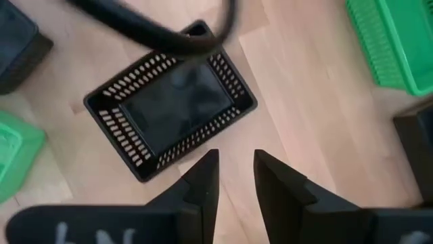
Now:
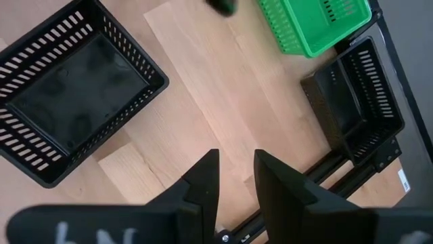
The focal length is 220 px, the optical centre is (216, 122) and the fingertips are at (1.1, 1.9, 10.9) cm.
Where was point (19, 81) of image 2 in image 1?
[132, 88]
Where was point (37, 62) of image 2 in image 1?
[148, 74]
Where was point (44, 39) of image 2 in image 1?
[158, 56]
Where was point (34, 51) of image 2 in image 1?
[149, 66]
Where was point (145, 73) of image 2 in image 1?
[233, 92]
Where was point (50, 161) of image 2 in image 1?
[143, 159]
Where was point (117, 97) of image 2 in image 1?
[203, 110]
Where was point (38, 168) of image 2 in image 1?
[136, 163]
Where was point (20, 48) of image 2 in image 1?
[141, 62]
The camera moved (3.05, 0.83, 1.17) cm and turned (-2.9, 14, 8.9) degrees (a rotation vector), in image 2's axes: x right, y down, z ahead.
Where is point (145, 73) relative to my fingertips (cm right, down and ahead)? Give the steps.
Same point in image 1: (233, 92)
Lens distortion: small
With the camera's turn undone = (233, 92) rotated by (2.9, -14, -8.9) degrees = (173, 82)
Disparity in x = 173 - 145 = 28 px
Pixels from centre = 173 - 216 = -43 px
Depth = (focal length * move right - pixels from centre * move ahead) / disparity = (220 * 3.05 - (-43) * 1.17) / 28 = (671 - (-50.31)) / 28 = 721.31 / 28 = 25.8 cm
Right of the camera = (x - centre x) * depth / focal length = (145 - 216) * 25.8 / 220 = -8.3 cm
Down from the camera = (y - centre y) * depth / focal length = (73 - 122) * 25.8 / 220 = -5.7 cm
Offset = (right, down, depth) - fingertips = (-8.3, -5.7, 25.8) - (1.1, 1.9, 10.9) = (-9.4, -7.6, 14.9) cm
Is that point where the fingertips would close? no
